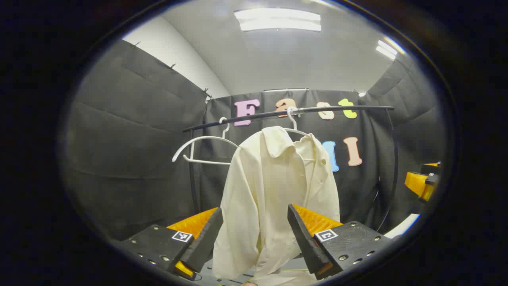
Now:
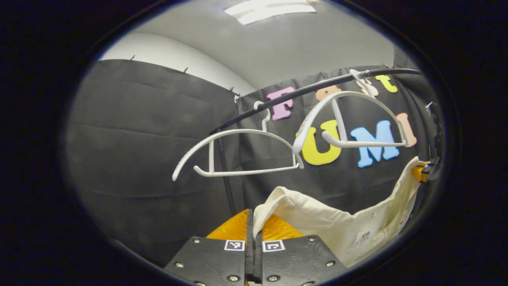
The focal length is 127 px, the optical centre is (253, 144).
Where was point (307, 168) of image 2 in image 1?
hidden
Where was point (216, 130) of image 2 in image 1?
[189, 129]
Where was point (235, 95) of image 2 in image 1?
[208, 96]
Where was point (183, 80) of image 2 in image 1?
[168, 75]
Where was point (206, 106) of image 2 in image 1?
[181, 103]
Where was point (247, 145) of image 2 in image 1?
[207, 143]
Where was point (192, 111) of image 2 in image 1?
[168, 106]
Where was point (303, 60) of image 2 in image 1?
[279, 74]
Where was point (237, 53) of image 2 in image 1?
[223, 56]
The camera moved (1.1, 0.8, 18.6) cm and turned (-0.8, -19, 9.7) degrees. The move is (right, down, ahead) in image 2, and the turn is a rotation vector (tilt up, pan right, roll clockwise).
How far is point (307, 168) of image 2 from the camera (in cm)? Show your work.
Match in image 1: hidden, so can't triangulate
Estimated depth ≈ 74.8 cm
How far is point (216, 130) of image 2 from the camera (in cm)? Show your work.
Match in image 1: (189, 129)
Lens distortion: too large to triangulate
Estimated depth ≈ 42.1 cm
